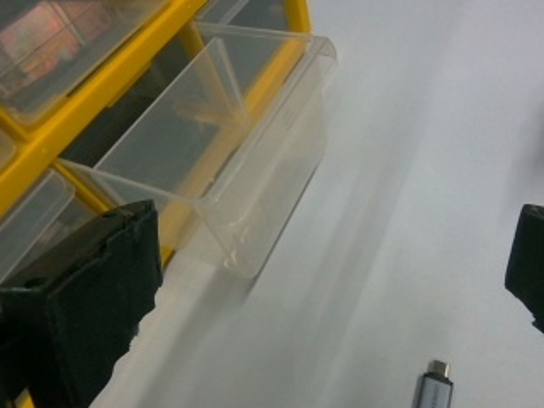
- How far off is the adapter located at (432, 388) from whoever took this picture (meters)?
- The adapter located at (432, 388) sits about 0.176m away.
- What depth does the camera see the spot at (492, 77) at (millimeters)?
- About 287mm from the camera.
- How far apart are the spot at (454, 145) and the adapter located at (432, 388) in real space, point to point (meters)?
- Approximately 0.166m.
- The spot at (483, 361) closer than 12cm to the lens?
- No.
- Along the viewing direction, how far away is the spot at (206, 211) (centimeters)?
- Somewhere near 15.2cm.
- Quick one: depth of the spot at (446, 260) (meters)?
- Somewhere near 0.214m.
